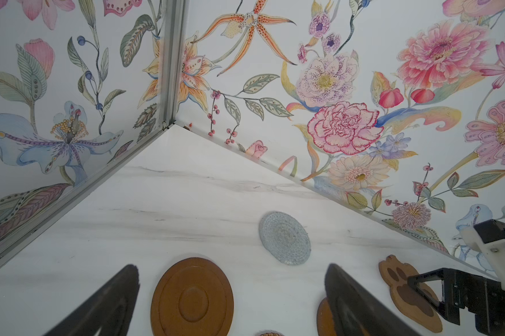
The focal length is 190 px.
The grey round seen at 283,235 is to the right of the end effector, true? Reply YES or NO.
YES
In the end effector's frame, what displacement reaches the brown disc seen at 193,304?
left 49 mm, down 182 mm and forward 93 mm
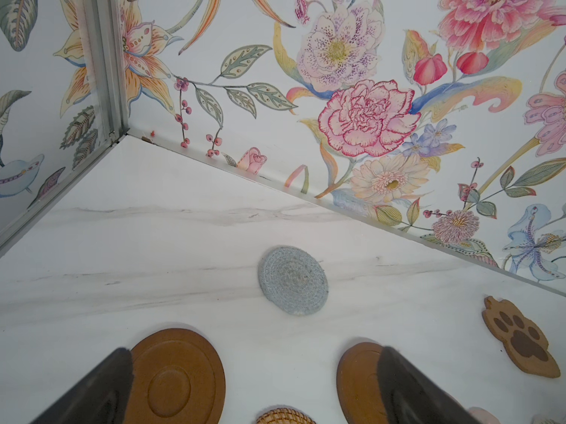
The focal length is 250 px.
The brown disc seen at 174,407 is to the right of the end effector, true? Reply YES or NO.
NO
